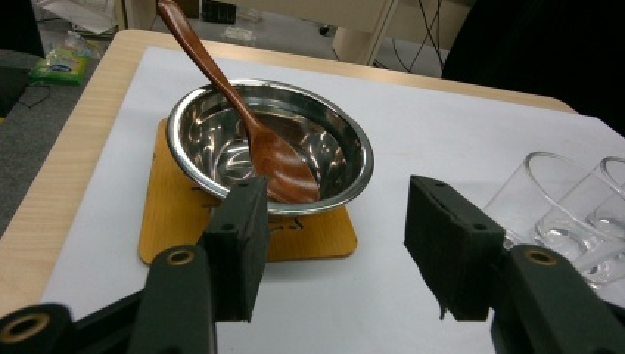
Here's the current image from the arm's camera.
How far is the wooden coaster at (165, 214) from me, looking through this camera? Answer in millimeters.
205 mm

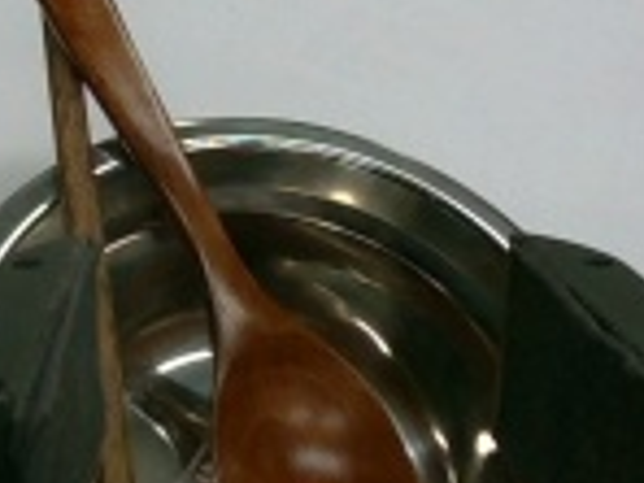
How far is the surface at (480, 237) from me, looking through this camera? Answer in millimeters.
209 mm

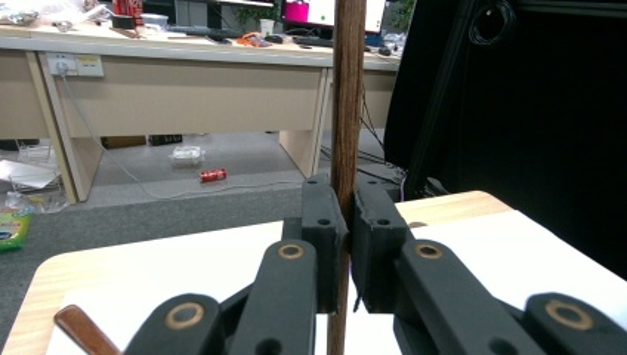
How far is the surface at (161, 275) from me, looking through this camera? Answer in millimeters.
377 mm

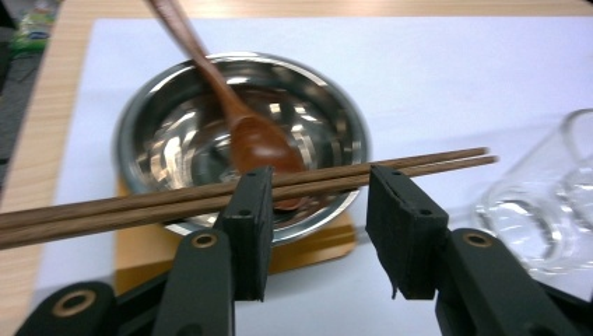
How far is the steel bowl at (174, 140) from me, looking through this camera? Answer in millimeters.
191 mm

